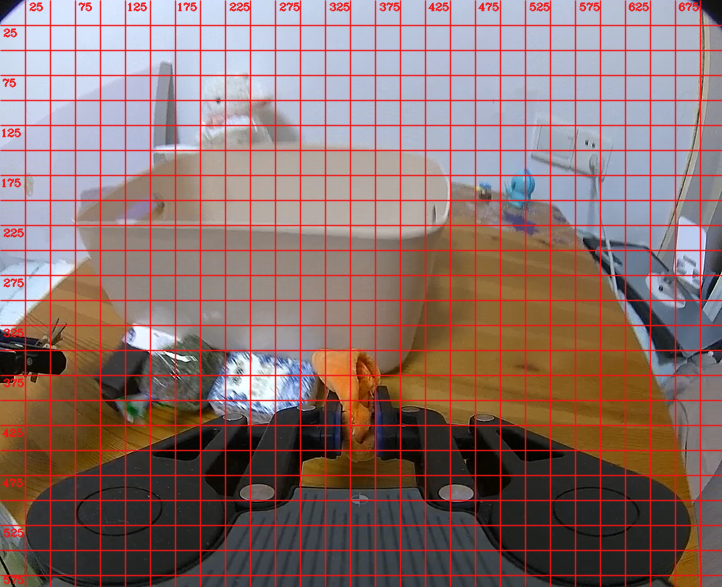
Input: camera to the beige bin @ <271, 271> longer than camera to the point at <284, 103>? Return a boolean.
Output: false
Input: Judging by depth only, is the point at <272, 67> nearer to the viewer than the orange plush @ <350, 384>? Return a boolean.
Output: false
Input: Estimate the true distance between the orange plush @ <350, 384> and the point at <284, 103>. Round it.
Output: Looks like 0.66m.
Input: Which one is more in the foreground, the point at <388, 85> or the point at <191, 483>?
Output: That's the point at <191, 483>.
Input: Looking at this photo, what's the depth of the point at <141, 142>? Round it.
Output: About 0.57m.
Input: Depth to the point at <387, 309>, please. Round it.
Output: Around 0.19m.
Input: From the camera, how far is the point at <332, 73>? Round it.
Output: Roughly 0.52m from the viewpoint.
